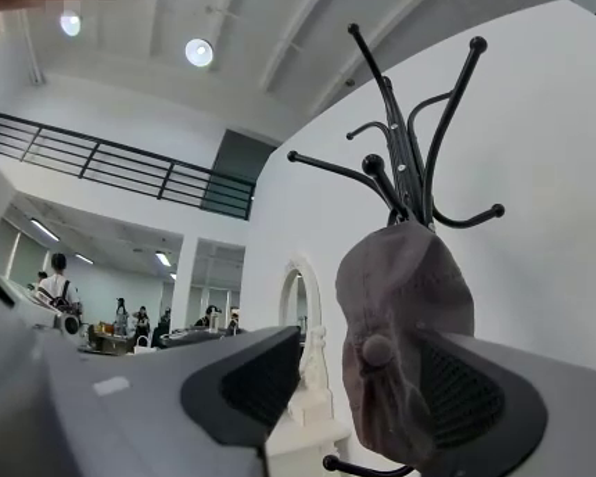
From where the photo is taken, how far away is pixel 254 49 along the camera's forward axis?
375.7 centimetres

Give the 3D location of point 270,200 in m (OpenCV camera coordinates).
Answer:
(-0.336, -0.459, 2.584)

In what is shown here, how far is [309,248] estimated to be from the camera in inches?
50.78

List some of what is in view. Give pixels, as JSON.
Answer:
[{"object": "cap", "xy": [397, 333]}]

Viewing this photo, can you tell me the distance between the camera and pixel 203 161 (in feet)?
13.32

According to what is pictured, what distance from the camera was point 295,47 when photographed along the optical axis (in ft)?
12.02

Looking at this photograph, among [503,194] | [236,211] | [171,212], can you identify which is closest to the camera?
[503,194]

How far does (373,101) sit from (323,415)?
1558 mm

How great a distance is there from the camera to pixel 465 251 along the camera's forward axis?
1.325 feet

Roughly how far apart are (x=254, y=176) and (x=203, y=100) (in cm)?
234.2

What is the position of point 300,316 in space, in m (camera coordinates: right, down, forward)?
(0.000, 0.495, 1.309)

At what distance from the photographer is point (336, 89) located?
4426 millimetres

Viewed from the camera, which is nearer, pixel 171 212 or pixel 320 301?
pixel 320 301

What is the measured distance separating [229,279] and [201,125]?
4082 millimetres

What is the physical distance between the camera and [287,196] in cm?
198.5

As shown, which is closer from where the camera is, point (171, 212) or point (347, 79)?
point (171, 212)

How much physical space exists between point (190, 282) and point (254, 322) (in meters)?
1.54

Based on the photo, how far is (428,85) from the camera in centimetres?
60.3
